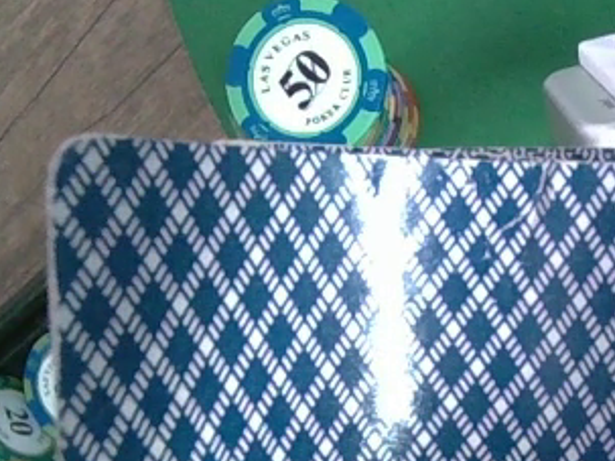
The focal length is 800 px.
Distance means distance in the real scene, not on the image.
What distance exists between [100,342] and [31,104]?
28.1 cm

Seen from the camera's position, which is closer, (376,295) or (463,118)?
(376,295)

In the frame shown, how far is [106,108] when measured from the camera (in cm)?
30.9

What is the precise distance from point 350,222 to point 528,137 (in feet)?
0.694

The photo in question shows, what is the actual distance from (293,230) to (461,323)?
0.55 inches

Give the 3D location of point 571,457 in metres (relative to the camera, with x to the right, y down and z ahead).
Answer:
(0.019, 0.017, 0.056)

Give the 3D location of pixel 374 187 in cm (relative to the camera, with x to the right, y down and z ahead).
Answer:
(0.5, -0.3, 5.9)

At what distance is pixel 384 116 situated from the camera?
0.198 meters

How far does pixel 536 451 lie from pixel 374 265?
0.060ft

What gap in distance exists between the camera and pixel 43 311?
0.955 feet

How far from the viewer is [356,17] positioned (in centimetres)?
19.0

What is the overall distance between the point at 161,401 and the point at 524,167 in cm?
3.1

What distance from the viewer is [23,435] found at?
0.948 ft

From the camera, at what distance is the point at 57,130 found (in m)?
0.316

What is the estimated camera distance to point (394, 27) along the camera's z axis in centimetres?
27.1

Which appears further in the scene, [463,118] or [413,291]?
[463,118]

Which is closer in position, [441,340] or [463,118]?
[441,340]

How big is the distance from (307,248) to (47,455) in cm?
26.0

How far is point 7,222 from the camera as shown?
12.74 inches

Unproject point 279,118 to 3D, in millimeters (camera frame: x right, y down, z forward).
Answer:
(-6, -27, 197)

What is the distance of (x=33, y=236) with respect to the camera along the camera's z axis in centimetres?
32.0
